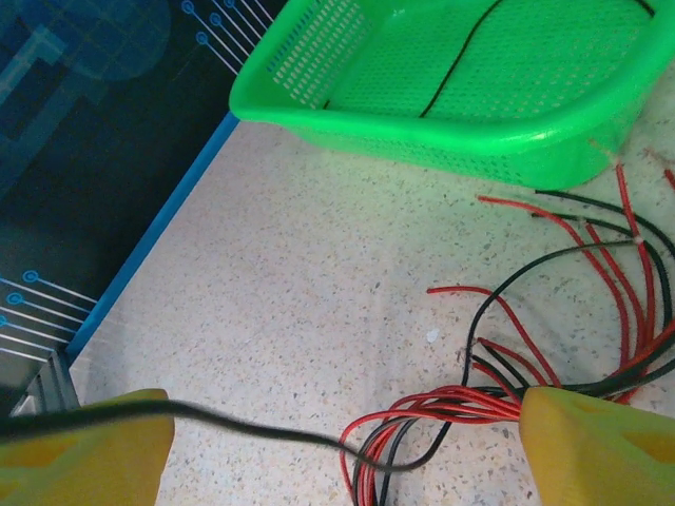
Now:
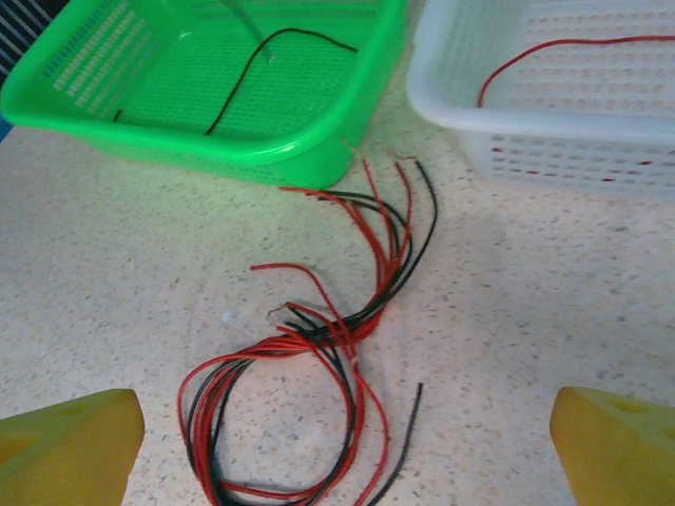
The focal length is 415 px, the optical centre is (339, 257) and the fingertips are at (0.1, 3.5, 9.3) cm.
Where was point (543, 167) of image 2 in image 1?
out of view
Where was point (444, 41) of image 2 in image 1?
out of view
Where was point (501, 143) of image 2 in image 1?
out of view
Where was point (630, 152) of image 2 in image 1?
out of view
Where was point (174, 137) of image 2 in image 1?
[383, 124]
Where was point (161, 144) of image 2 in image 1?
[368, 132]
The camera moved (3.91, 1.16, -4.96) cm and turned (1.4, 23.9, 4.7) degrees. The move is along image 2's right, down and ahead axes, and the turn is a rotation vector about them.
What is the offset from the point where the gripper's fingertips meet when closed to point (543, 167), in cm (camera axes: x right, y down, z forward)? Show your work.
Same point in image 1: out of view, so can't triangulate
Depth ≈ 24.7 cm
Right of the camera ≈ 12.3 cm
Down from the camera ≈ -5.4 cm
Offset = (right, down, depth) - fingertips = (12.3, -5.4, 24.7) - (0.1, 3.5, 9.3) = (12.2, -8.9, 15.4) cm
If I closed now, would that point be between the fingertips? no
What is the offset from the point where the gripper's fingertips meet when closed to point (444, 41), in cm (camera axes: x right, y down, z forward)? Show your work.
Same point in image 1: out of view, so can't triangulate
Depth ≈ 24.5 cm
Right of the camera ≈ 6.3 cm
Down from the camera ≈ -12.9 cm
Offset = (right, down, depth) - fingertips = (6.3, -12.9, 24.5) - (0.1, 3.5, 9.3) = (6.2, -16.4, 15.2) cm
If I closed now, would that point be between the fingertips? no
